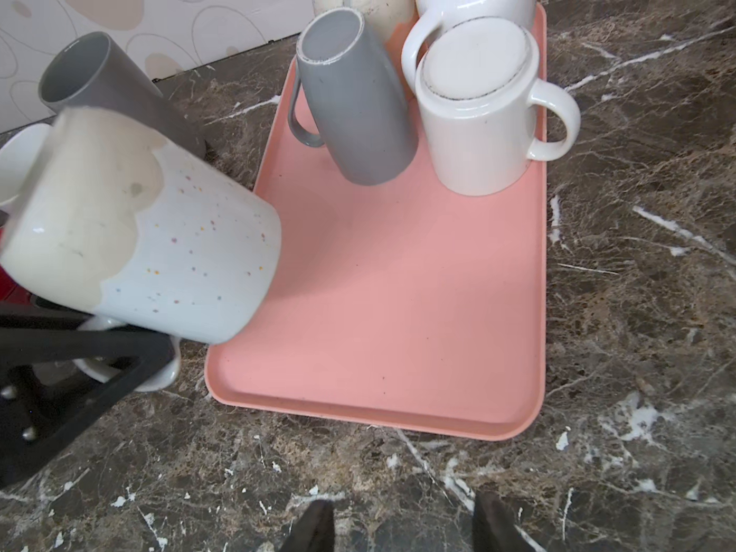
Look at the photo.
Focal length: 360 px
Would tapping the white speckled mug at pixel (138,239) from the left move it closer to the middle of the image?
yes
Dragging the mouse pointer from the white speckled mug at pixel (138,239) to the grey mug at pixel (346,73) in this image, which way would it move, right or left?
right
Suppose a cable pulls the white speckled mug at pixel (138,239) and the grey mug at pixel (346,73) toward the lens at the same speed. Does the white speckled mug at pixel (138,239) arrive first?
yes
